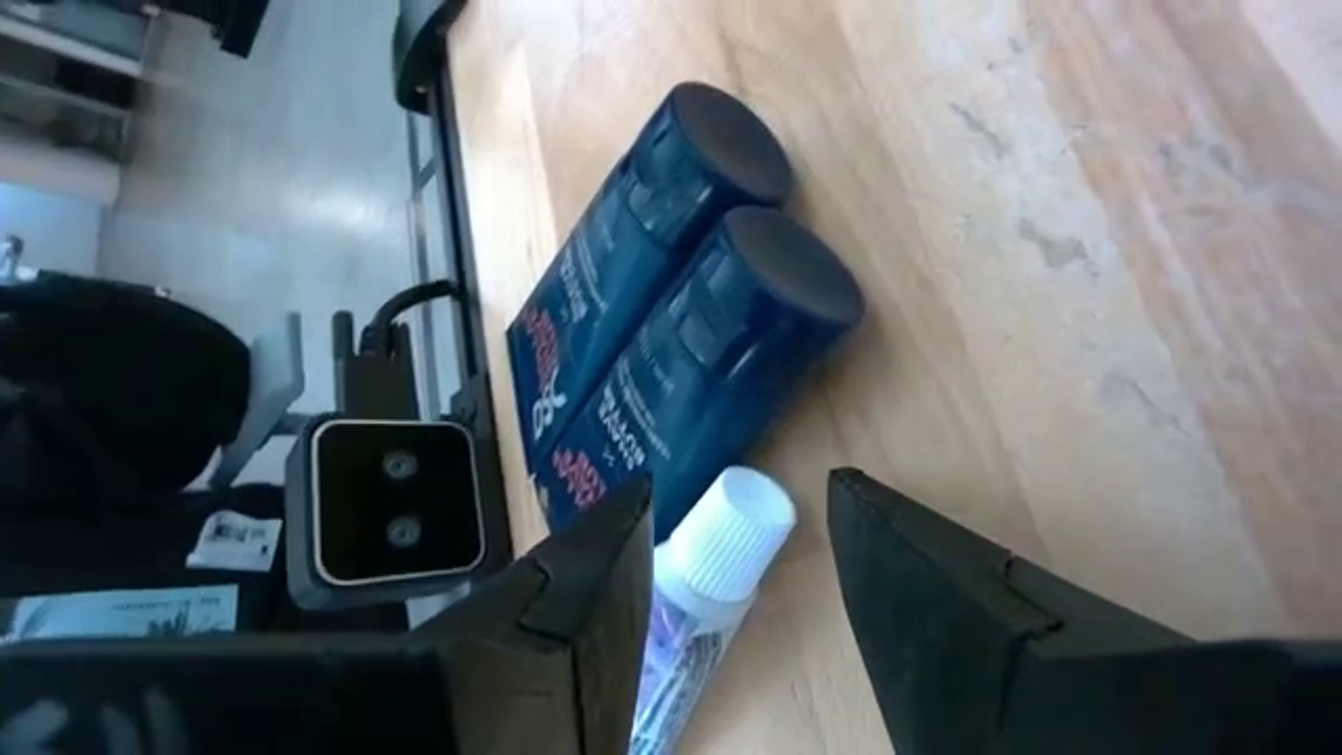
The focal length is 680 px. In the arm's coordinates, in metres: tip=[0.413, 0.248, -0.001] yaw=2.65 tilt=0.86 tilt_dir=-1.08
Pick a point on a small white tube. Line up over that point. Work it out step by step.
Small white tube: at (713, 550)
Going straight down, the gripper lands at: (769, 493)
Error right in the image ≈ -0.007 m
Error up in the image ≈ -0.010 m
Image right, in the arm's axes = (cos(yaw), sin(yaw)) = (cos(2.65), sin(2.65)) = (-0.882, 0.472)
Image up, in the arm's axes = (-sin(yaw), cos(yaw)) = (-0.472, -0.882)
Move = error right × image right + error up × image up = -0.007 × (-0.882, 0.472) + (-0.010) × (-0.472, -0.882) = (0.011, 0.006) m
Target = tip + move = (0.413, 0.248) + (0.011, 0.006) = (0.424, 0.254) m
Distance to move = √(0.011² + 0.006²) = 0.013 m
Lined up before moving (within 0.02 m)? 0.013 < 0.02, so yes
